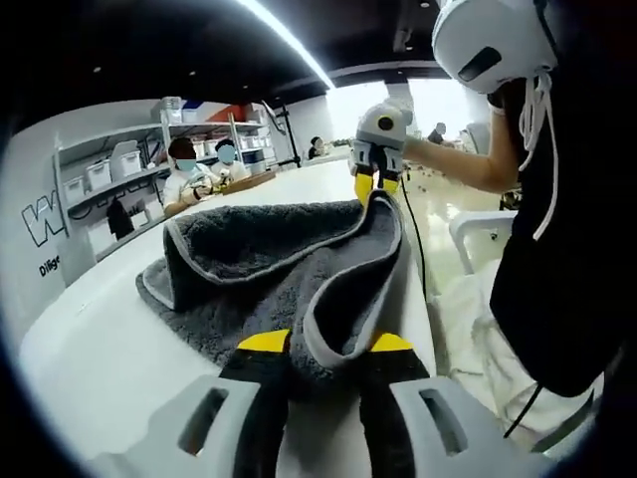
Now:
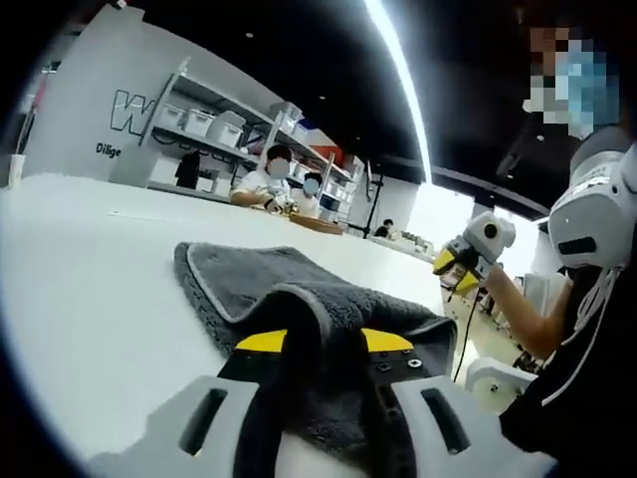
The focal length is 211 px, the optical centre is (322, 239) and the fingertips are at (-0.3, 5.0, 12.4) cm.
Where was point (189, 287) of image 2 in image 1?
[156, 308]
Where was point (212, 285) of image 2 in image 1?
[167, 292]
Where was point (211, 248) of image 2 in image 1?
[161, 262]
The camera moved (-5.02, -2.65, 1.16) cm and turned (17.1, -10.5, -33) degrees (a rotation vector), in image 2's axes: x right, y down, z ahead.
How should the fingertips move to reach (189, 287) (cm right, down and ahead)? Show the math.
In image 1: (156, 308)
Lens distortion: too large to triangulate
Depth by eye ≈ 18.5 cm
Right of the camera ≈ -13.9 cm
Down from the camera ≈ 5.0 cm
From the fingertips = (right, down, depth) - fingertips = (-13.9, 5.0, 18.5) - (-0.3, 5.0, 12.4) = (-13.6, 0.0, 6.1) cm
Between the fingers? no
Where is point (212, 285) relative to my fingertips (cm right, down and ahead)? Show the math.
In image 1: (167, 292)
Lens distortion: too large to triangulate
Depth by eye ≈ 19.8 cm
Right of the camera ≈ -11.6 cm
Down from the camera ≈ 4.9 cm
From the fingertips = (right, down, depth) - fingertips = (-11.6, 4.9, 19.8) - (-0.3, 5.0, 12.4) = (-11.3, -0.1, 7.4) cm
Between the fingers? no
